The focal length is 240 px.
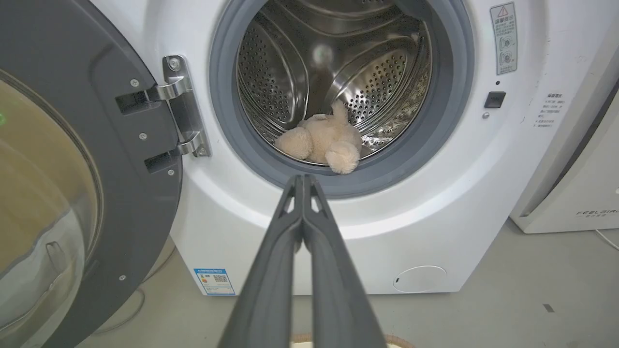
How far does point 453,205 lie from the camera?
1.269 ft

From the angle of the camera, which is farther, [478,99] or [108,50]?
[478,99]

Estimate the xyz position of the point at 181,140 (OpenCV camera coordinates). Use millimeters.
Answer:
(-178, -39, 337)

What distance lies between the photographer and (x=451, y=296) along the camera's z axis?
0.566 metres

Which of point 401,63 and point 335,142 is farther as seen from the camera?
point 401,63

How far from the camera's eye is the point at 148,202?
0.294m

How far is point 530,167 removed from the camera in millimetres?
345

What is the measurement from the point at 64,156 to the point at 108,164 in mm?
43

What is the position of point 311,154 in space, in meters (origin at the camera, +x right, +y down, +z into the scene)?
(0.010, -0.028, 0.493)

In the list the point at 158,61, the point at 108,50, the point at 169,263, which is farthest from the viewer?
the point at 169,263

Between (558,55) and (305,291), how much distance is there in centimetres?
58.4

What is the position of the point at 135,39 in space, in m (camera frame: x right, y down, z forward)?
(-0.190, -0.142, 0.256)

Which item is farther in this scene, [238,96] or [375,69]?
[375,69]

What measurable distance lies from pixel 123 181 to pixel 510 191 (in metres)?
0.544

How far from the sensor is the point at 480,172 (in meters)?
0.356

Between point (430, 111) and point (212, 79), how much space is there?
0.314 m

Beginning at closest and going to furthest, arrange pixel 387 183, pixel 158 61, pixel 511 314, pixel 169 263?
1. pixel 158 61
2. pixel 387 183
3. pixel 511 314
4. pixel 169 263

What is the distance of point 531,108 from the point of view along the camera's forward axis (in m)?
0.294

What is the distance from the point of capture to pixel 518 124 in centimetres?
31.0

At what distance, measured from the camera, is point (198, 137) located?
33.5 cm

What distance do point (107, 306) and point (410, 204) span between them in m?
0.475

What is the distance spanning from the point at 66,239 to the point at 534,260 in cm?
96.3

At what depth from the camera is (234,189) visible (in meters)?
0.400
